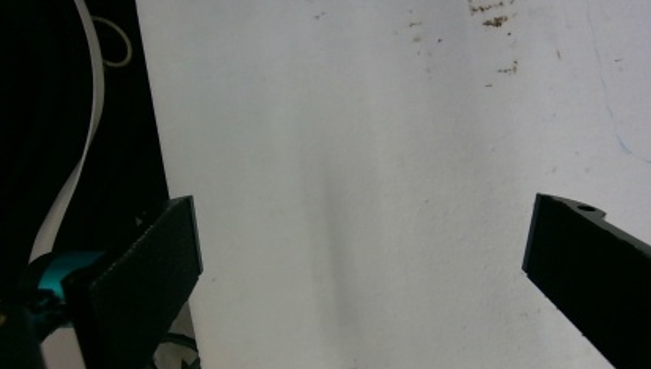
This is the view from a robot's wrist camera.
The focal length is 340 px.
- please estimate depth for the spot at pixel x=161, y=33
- 23.5 centimeters
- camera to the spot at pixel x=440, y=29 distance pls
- 23.1 centimeters
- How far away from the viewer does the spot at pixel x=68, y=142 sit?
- 29.9 centimeters
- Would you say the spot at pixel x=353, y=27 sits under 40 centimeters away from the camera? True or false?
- true
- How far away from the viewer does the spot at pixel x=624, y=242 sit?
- 6.8 centimeters
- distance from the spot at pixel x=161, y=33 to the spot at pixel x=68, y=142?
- 14.6 centimeters
